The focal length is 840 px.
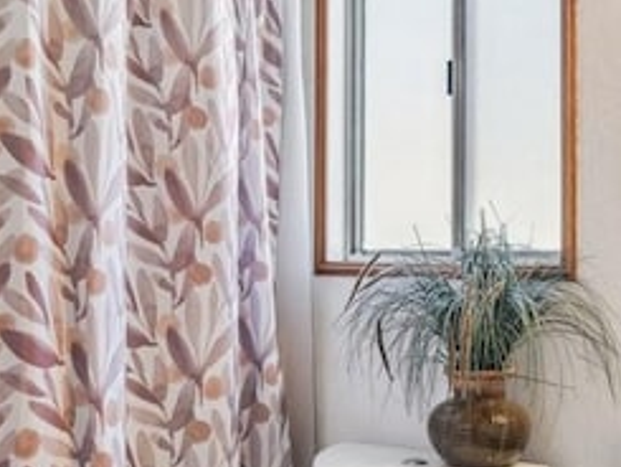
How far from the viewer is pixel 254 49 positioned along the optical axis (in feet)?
6.02

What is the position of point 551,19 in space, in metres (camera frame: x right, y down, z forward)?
(0.50, -0.44, 1.71)

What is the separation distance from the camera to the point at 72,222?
58.0 inches

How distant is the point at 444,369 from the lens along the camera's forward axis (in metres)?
1.65

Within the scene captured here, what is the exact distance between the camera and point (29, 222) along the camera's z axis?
1.37 metres

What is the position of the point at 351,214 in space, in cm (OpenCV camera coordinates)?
(10, -4, 199)

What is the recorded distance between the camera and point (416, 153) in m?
1.92

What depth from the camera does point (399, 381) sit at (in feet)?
5.90

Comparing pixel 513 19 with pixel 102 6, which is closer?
pixel 102 6

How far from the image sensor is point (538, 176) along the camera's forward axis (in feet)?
5.67

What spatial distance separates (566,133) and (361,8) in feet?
2.08

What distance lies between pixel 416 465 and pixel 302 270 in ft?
1.77

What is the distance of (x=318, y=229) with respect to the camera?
6.42 feet

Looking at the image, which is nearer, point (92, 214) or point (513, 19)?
point (92, 214)

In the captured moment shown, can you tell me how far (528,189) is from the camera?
5.72 feet

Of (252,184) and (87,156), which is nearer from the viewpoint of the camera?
(87,156)

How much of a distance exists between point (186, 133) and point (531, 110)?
693 mm

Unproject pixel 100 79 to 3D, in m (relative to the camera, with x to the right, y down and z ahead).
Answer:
(-0.33, -0.24, 1.48)

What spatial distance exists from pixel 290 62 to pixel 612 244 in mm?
834

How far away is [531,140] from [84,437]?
40.3 inches

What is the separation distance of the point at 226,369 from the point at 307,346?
11.3 inches
